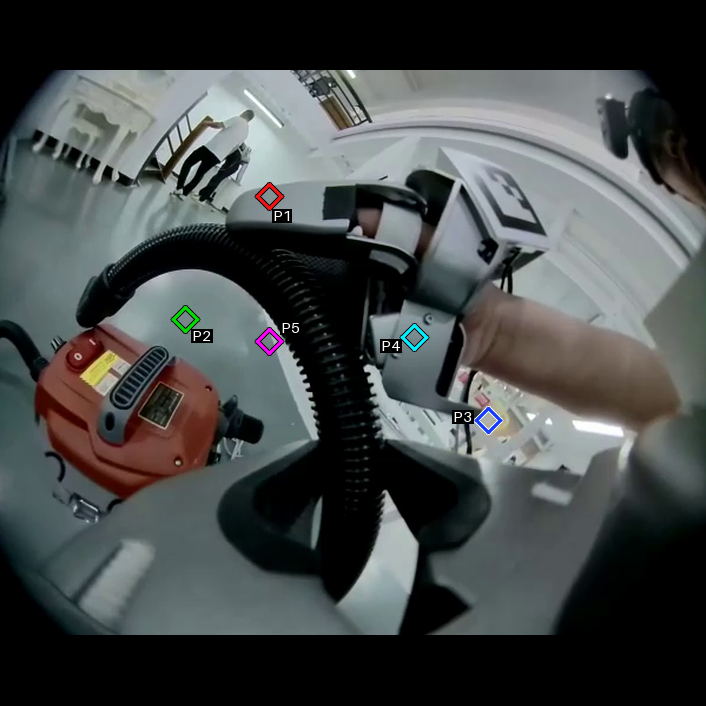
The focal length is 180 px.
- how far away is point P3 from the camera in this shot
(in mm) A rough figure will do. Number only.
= 647
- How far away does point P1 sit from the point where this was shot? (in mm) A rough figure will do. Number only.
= 82
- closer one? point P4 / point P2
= point P4
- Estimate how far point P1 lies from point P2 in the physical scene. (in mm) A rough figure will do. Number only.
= 1063
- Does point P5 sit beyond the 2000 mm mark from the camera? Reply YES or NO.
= NO
